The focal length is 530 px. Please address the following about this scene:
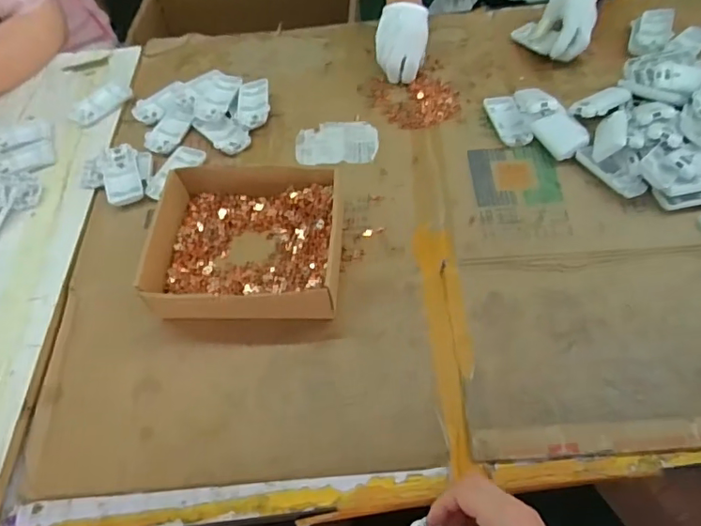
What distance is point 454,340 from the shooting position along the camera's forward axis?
1.894 ft

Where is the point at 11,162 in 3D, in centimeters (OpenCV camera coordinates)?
(-47.3, -14.1, 77.8)

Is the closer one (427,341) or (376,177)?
(427,341)

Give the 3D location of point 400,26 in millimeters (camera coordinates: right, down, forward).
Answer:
(74, -342, 774)

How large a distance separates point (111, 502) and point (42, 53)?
2.387ft

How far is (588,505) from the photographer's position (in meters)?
1.047

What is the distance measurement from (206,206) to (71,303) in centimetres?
19.6

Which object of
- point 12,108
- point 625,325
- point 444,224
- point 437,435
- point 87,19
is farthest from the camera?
point 87,19

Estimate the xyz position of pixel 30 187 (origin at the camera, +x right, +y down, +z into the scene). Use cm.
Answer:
(-42.8, -10.1, 74.3)

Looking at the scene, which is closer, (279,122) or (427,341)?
(427,341)

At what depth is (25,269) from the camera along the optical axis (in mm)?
679

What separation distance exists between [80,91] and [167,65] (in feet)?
0.453

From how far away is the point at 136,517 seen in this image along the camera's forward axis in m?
0.526

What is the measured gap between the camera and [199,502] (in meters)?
0.528

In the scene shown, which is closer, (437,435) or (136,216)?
(437,435)

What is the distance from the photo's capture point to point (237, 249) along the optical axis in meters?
0.670

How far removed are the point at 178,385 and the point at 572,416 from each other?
42.1 centimetres

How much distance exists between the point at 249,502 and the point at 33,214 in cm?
48.1

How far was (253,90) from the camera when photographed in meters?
0.801

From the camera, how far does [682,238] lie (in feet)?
1.974

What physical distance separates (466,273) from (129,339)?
401 mm

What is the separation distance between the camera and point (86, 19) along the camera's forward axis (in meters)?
1.048

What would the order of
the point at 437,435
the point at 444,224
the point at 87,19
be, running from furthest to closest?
the point at 87,19, the point at 444,224, the point at 437,435
